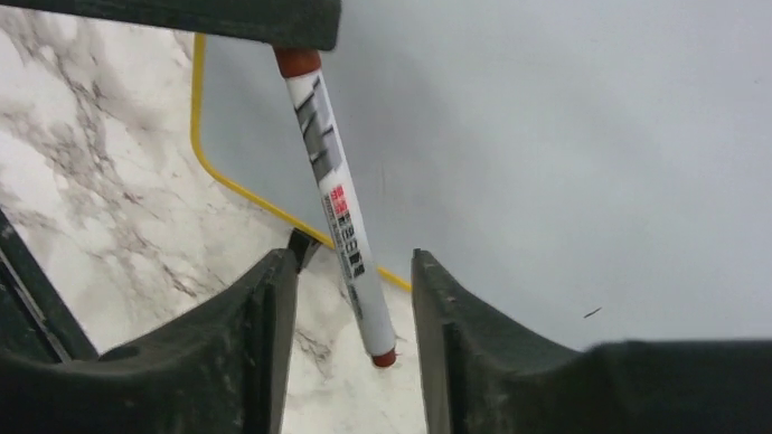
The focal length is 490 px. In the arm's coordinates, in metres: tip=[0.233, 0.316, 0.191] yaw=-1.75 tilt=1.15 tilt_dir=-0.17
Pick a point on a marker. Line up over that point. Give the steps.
Marker: at (299, 62)
Where the gripper would land: (352, 260)
Gap right in the picture: about -0.011 m
Gap up in the picture: about 0.043 m
Picture right, in the arm's axes = (cos(yaw), sin(yaw)) = (cos(-1.75), sin(-1.75)) = (-0.178, -0.984)
Picture up, in the arm's axes = (-sin(yaw), cos(yaw)) = (0.984, -0.178)
Move = gap right * picture right + gap up * picture up = -0.011 * (-0.178, -0.984) + 0.043 * (0.984, -0.178) = (0.044, 0.003) m
Goal = tip + move = (0.233, 0.316) + (0.044, 0.003) = (0.277, 0.319) m
Distance to move = sqrt(0.044^2 + 0.003^2) = 0.044 m
Lined up before moving (within 0.02 m)? 0.044 >= 0.02, so no
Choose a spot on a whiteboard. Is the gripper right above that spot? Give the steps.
Whiteboard: at (582, 73)
Where the gripper would land: (352, 260)
Gap right in the picture: about 0.085 m
Gap up in the picture: about 0.072 m
Picture right, in the arm's axes = (cos(yaw), sin(yaw)) = (cos(-1.75), sin(-1.75)) = (-0.178, -0.984)
Picture up, in the arm's axes = (-sin(yaw), cos(yaw)) = (0.984, -0.178)
Move = gap right * picture right + gap up * picture up = 0.085 * (-0.178, -0.984) + 0.072 * (0.984, -0.178) = (0.056, -0.096) m
Goal = tip + move = (0.233, 0.316) + (0.056, -0.096) = (0.289, 0.220) m
Distance to move = sqrt(0.056^2 + (-0.096)^2) = 0.111 m
Lined up (within 0.02 m)? 0.111 >= 0.02, so no
